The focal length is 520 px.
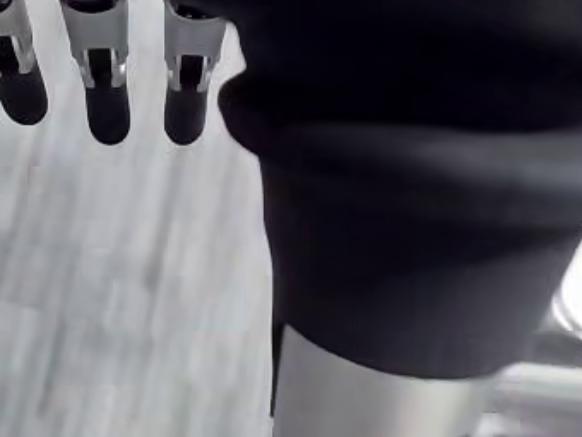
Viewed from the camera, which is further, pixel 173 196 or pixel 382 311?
pixel 173 196

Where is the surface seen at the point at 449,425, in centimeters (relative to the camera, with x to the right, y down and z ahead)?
(2.9, 3.9, 10.4)

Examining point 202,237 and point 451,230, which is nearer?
point 451,230

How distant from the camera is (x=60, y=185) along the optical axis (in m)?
0.722

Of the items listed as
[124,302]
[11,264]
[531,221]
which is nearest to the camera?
[531,221]

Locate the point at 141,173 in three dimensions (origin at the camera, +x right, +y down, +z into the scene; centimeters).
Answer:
(-25.2, -7.5, 84.0)

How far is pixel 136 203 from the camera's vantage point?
83.4cm

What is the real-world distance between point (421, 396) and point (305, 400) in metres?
0.023

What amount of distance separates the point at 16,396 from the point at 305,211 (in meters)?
0.757

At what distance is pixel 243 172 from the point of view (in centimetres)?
105.2

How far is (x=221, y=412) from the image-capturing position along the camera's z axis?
3.302ft

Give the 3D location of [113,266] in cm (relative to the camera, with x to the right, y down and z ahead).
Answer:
(-28.5, 7.8, 80.0)

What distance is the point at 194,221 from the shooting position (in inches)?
37.14

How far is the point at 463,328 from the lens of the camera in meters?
0.074

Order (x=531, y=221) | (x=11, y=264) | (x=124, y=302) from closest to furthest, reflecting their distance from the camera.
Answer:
(x=531, y=221)
(x=11, y=264)
(x=124, y=302)

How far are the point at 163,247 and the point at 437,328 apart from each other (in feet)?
2.770

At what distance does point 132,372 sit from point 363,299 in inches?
33.20

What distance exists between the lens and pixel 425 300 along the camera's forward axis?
72 millimetres

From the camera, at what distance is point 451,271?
0.224ft

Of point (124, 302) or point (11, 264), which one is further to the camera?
point (124, 302)

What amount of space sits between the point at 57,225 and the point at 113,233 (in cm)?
10.1

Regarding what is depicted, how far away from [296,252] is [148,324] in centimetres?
84.1

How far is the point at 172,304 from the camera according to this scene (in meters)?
0.902
